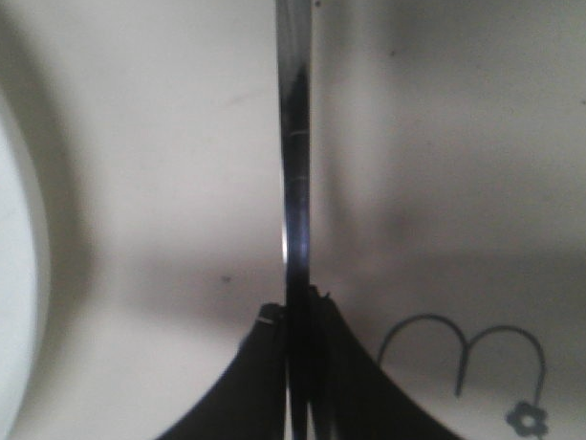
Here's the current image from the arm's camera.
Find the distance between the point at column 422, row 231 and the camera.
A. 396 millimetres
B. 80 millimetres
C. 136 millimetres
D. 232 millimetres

C

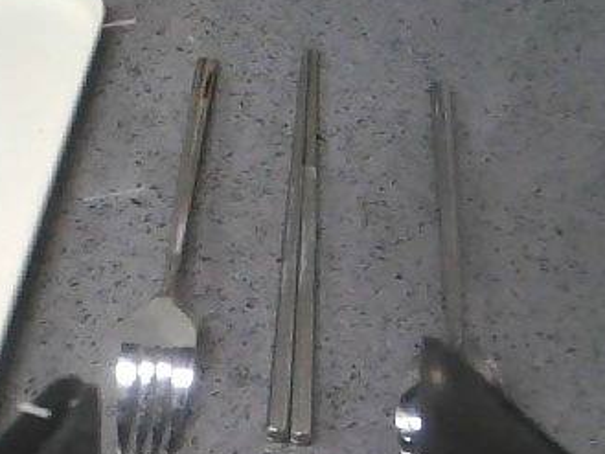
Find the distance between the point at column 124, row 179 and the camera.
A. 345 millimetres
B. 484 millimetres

A

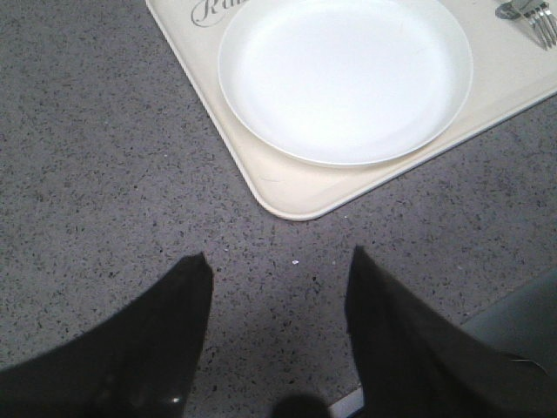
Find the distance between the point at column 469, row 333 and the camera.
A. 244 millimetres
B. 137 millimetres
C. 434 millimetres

A

